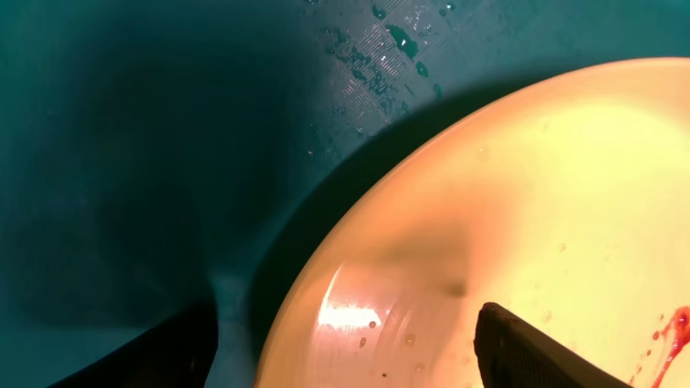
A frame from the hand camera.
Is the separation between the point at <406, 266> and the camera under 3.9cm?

no

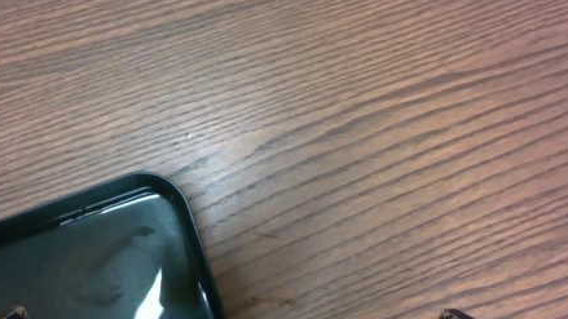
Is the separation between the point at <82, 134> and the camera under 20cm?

no

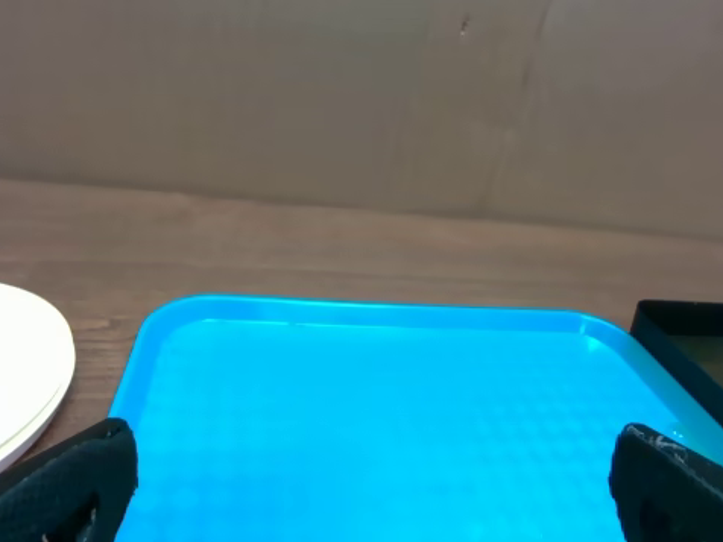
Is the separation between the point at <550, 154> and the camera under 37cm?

no

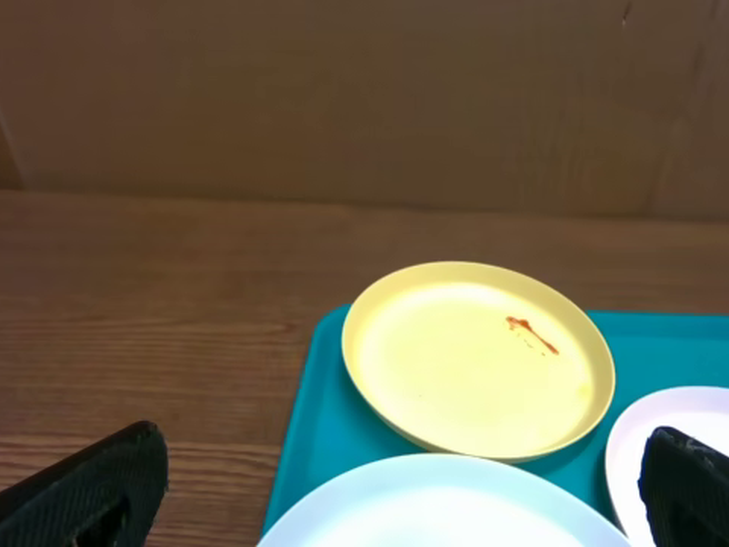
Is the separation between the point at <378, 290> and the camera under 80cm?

yes

